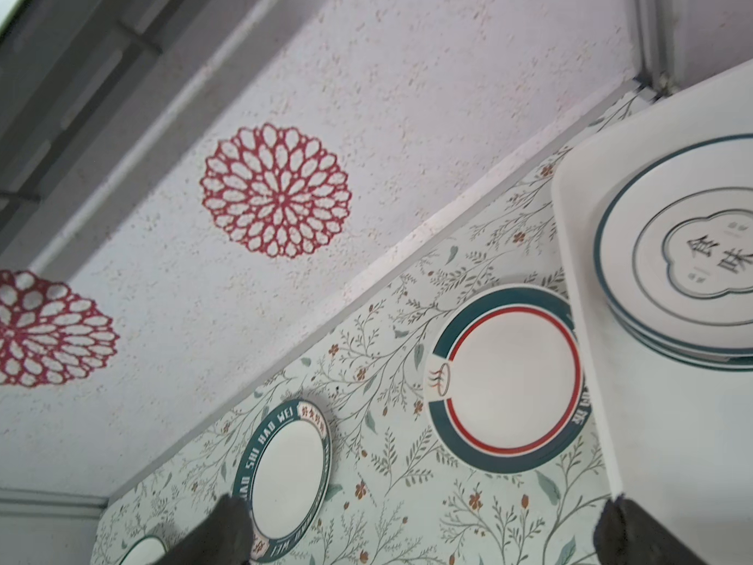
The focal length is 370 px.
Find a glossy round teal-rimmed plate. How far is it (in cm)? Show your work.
Pixel: (507, 394)
Opposite edges: (484, 292), (522, 471)
Span in the image = √((522 - 484)² + (471 - 292)²) = 183 px
Actual span ≈ 18.3 cm
Depth = focal length × actual span / span in the image = 370 × 18.3 / 183 = 37.0 cm
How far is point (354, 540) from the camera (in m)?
0.396
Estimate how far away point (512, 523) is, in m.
0.323
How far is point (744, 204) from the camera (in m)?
0.317
